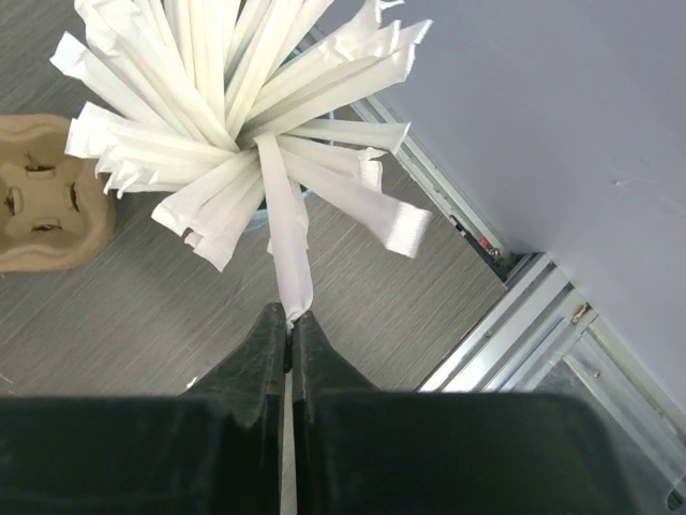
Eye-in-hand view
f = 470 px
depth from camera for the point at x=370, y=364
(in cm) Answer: 43.7
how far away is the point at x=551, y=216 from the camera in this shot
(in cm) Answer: 43.7
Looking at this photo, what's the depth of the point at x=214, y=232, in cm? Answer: 18.7
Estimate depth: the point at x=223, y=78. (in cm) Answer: 21.2
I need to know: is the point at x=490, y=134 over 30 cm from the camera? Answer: yes
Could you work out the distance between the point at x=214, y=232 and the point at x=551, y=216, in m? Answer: 0.347
